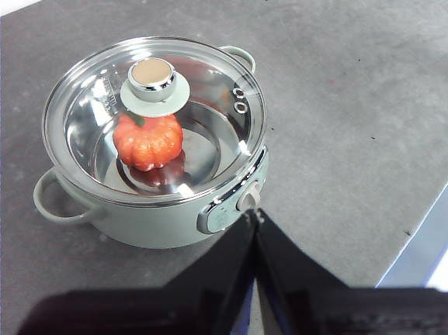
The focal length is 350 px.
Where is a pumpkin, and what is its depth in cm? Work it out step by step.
Location: (147, 143)
Edges: (113, 140), (181, 144)
Apparent span = √((181 - 113)² + (144 - 140)²) = 68 px
True span ≈ 7.6 cm
Distance = focal length · true span / apparent span = 350 · 7.6 / 68 = 39.1 cm
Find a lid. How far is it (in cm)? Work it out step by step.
Location: (154, 122)
Edges: (43, 121), (265, 121)
Apparent span = 265 - 43 = 222 px
True span ≈ 24.1 cm
Distance = focal length · true span / apparent span = 350 · 24.1 / 222 = 38.0 cm
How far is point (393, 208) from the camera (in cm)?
49.9
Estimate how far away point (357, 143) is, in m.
0.56
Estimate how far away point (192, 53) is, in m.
0.46
